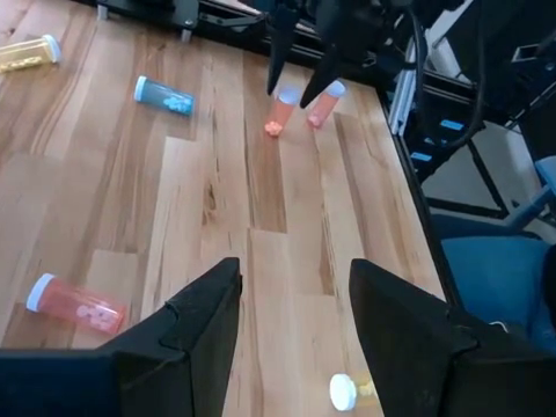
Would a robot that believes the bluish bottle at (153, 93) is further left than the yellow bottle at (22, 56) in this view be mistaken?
yes
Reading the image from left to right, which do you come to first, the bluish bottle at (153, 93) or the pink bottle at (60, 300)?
the pink bottle
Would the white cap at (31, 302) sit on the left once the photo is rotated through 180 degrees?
no
